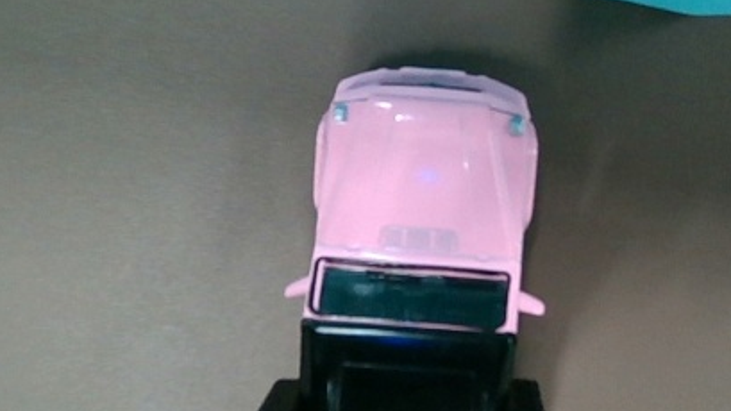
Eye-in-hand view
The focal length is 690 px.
Query: From this vantage point, how far off is the pink jeep toy?
(A) 14.5 centimeters
(B) 7.8 centimeters
(C) 2.3 centimeters
(D) 4.2 centimeters
Result: (A) 14.5 centimeters
Query: Would the pink jeep toy make it through a 2 centimeters-wide passage?
(A) Yes
(B) No
Result: (B) No
